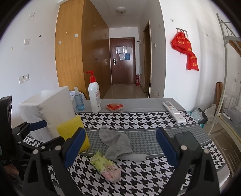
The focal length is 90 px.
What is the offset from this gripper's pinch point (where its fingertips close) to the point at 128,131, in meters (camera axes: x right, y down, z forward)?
(0.028, 0.066, 0.184)

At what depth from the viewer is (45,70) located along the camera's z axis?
104.7 cm

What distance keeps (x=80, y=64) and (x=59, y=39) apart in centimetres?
69.6

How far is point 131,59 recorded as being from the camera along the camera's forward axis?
11.385ft

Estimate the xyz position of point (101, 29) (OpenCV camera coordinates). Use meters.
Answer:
(-0.562, -2.111, 2.001)

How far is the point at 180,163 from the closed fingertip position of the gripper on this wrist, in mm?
94

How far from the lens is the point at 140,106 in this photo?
0.48m

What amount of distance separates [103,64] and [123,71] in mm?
1341

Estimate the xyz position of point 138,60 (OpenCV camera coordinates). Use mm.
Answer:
(740, -1750, 3461)

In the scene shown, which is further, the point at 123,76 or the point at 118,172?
the point at 123,76

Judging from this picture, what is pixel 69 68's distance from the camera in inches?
52.31

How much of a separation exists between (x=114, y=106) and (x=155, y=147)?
0.26 metres

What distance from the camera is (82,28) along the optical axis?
1.04m

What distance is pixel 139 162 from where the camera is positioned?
199 millimetres

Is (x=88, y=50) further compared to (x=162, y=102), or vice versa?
(x=88, y=50)

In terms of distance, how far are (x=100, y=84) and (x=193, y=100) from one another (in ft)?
7.09

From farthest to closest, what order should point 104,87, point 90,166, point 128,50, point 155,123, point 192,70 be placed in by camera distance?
point 128,50 > point 104,87 > point 192,70 > point 155,123 > point 90,166

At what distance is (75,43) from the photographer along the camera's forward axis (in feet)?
3.73

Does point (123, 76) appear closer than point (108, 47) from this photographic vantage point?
No

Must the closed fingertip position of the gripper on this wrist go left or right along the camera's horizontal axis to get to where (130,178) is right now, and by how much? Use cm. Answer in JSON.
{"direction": "right", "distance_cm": 2.2}

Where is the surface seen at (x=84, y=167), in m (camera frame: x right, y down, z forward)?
(-0.094, 0.168, 0.184)

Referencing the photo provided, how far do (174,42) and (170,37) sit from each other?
130 mm

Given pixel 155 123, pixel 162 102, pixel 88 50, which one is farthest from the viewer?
pixel 88 50

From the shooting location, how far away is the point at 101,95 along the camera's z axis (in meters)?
2.44

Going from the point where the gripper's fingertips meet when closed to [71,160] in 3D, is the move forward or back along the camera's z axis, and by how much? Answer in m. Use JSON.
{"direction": "back", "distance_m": 0.063}

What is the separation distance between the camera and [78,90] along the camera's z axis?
149.0 centimetres

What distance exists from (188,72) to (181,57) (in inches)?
10.82
